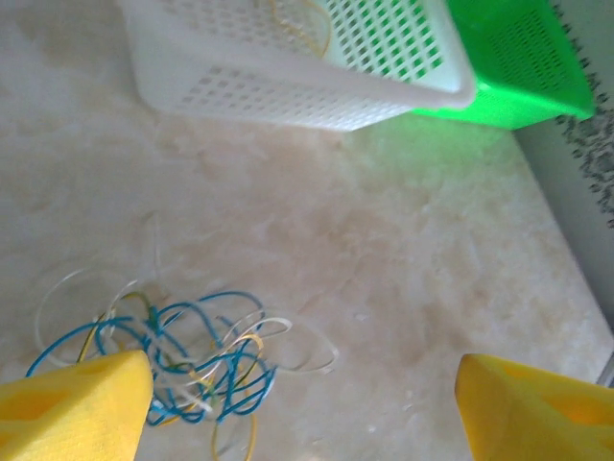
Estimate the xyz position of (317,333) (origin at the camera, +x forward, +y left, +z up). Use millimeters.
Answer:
(265, -12, -70)

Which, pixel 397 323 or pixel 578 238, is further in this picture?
pixel 578 238

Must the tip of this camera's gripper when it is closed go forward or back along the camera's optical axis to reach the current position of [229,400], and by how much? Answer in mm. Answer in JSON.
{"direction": "forward", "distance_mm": 118}

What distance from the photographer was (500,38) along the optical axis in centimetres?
59.3

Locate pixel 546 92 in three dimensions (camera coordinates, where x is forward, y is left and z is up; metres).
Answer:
(0.551, -0.363, 0.208)

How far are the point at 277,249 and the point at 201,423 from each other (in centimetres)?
11.9

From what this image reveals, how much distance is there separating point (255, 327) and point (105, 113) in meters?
0.16

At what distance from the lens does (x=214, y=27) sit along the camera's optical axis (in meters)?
0.29

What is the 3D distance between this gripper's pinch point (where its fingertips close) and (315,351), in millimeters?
173

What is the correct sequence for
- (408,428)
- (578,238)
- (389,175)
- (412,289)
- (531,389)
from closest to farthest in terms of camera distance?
1. (531,389)
2. (408,428)
3. (412,289)
4. (389,175)
5. (578,238)

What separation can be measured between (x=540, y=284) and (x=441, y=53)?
1.075 feet

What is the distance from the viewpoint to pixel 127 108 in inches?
9.50

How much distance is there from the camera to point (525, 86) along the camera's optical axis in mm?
570

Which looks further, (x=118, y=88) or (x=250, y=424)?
(x=118, y=88)

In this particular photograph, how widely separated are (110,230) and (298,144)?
16.5cm

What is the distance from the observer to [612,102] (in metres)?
0.54

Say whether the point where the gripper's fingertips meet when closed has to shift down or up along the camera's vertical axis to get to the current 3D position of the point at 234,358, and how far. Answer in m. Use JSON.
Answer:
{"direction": "down", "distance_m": 0.038}

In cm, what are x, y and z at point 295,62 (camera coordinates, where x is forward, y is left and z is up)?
(18.3, 0.2, 8.3)

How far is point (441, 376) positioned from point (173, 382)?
226 mm

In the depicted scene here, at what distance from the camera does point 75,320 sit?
189 mm

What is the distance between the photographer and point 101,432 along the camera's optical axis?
0.241 feet

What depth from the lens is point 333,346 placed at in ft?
0.88

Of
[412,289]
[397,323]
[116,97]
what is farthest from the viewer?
[412,289]

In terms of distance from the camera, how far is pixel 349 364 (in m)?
0.27

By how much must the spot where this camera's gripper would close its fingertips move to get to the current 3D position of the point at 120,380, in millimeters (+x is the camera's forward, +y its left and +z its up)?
(-13, 40, 3)

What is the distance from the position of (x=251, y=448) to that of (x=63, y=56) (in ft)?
0.85

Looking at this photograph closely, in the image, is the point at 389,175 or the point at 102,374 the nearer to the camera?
the point at 102,374
